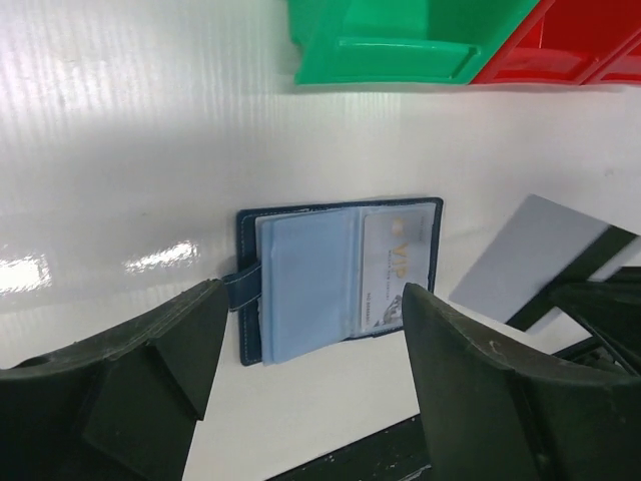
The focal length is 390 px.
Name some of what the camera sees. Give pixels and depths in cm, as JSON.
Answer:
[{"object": "silver-grey card", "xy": [531, 256], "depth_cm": 19.3}, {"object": "pale VIP card", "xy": [396, 265], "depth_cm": 29.1}]

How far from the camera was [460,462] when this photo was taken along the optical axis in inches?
3.28

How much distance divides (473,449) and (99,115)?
8.16 inches

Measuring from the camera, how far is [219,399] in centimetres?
26.1

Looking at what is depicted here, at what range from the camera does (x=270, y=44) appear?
0.221 meters

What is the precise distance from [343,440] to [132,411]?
28.1 centimetres

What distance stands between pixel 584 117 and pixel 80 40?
40.8cm

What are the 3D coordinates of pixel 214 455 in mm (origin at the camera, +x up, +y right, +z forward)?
(-147, -71, 271)

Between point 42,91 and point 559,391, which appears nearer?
point 559,391

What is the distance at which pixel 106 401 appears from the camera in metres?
0.071

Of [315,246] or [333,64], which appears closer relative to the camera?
[333,64]

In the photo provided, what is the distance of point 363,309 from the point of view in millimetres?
285

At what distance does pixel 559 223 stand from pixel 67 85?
237 millimetres

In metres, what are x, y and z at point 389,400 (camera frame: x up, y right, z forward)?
(-0.135, 0.061, 0.337)

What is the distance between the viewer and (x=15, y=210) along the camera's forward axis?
187mm

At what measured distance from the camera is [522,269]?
0.200 meters

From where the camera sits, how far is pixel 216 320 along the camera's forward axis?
0.450ft

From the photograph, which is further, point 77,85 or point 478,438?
point 77,85
